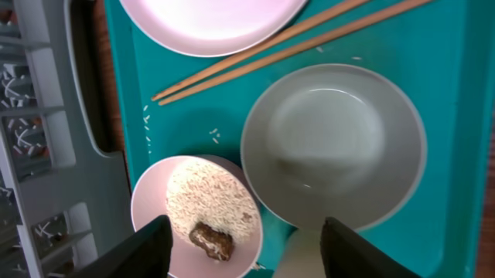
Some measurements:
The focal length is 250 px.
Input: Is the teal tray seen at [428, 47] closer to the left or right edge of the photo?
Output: Right
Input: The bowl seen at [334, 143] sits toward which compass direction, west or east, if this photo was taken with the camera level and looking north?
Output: East
